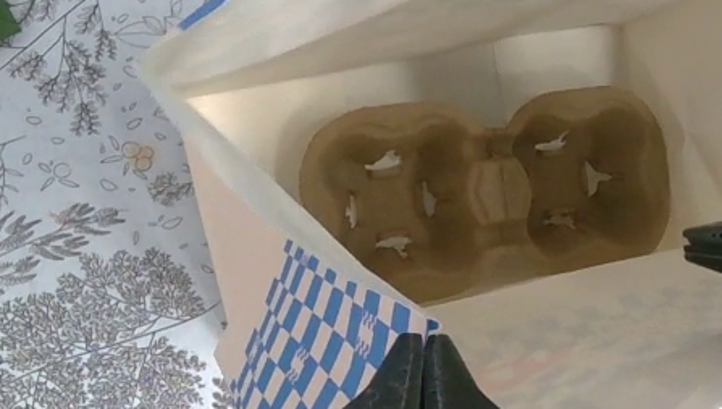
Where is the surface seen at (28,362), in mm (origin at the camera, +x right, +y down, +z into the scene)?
(-179, 87, 393)

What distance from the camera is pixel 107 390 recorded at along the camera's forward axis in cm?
39.9

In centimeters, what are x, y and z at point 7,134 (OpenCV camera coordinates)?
(-18.5, -3.6, 39.0)

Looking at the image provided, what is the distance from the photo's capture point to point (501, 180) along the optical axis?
0.392 meters

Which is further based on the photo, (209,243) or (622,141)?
(622,141)

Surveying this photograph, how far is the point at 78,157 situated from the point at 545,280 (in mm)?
269

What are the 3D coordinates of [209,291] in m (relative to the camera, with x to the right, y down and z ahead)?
(-0.085, 0.050, 0.405)

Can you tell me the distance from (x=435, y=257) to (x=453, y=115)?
0.081 meters

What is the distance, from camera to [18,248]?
0.391 m

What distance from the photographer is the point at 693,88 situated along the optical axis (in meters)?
0.386

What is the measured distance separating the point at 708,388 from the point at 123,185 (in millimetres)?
321

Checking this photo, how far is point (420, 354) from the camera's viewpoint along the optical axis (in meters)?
0.125

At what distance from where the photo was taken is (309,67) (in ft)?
1.237

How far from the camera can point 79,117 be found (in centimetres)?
39.5

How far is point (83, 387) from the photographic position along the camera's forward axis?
39.7 centimetres

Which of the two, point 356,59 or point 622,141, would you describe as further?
point 622,141

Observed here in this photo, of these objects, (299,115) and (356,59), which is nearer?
(356,59)

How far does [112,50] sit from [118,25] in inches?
0.57

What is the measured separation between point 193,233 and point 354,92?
12.2 cm

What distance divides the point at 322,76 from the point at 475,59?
9.4cm

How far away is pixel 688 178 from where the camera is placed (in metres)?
0.392
